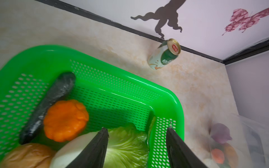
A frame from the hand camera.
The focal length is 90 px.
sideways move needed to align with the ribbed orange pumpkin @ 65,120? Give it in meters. left 0.136 meters
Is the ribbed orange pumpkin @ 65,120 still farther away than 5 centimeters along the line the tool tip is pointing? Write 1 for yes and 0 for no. 1
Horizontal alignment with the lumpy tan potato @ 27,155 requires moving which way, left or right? left
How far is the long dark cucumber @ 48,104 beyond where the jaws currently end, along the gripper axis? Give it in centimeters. ~9.8 centimeters
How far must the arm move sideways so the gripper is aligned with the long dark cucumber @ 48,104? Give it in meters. left 0.186 meters
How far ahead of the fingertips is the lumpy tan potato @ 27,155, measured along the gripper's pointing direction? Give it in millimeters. ~30 millimeters
